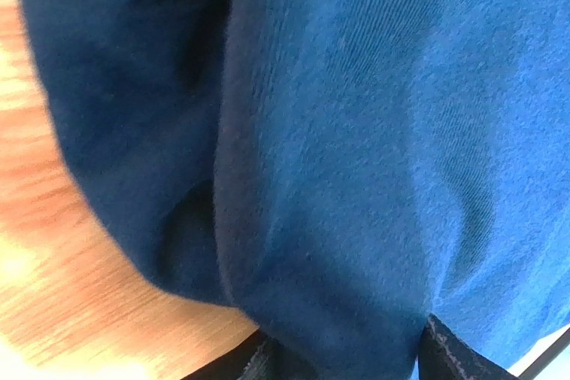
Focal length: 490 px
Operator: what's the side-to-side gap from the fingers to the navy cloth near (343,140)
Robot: Left 0.2 centimeters.
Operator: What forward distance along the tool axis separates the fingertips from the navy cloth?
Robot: Approximately 1.0 centimeters.
